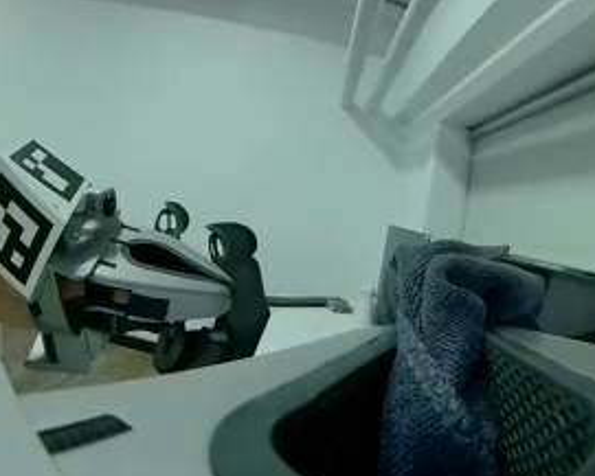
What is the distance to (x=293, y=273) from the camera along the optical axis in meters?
2.424

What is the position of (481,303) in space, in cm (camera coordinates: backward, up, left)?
(-9.1, -2.2, -5.3)

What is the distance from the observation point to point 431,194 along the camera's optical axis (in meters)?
1.572

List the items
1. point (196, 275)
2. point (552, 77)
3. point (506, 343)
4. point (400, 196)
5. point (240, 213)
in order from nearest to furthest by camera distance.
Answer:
1. point (506, 343)
2. point (196, 275)
3. point (552, 77)
4. point (400, 196)
5. point (240, 213)

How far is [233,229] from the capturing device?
1442 mm

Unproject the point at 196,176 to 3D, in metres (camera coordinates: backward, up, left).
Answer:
(-2.438, 0.404, 0.712)

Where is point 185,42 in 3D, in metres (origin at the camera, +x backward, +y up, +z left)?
(-2.419, 1.406, 0.955)

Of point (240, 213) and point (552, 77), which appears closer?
point (552, 77)

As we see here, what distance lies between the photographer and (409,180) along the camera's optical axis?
1.998 metres

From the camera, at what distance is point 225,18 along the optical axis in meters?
2.402

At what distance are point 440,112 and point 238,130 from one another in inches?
57.06

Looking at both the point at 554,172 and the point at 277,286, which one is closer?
the point at 554,172

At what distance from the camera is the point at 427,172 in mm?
1637

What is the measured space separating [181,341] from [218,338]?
0.604 ft

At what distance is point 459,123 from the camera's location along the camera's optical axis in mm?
1485

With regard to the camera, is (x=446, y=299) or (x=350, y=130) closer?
(x=446, y=299)

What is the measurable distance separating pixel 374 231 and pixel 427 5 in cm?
165.6

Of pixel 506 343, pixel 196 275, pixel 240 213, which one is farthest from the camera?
pixel 240 213

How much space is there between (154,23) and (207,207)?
1.513m

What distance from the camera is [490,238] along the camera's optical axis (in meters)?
1.256

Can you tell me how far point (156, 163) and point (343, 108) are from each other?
139.1 centimetres

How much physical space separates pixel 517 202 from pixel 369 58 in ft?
6.043

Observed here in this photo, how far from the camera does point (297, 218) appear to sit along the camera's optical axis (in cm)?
241.2
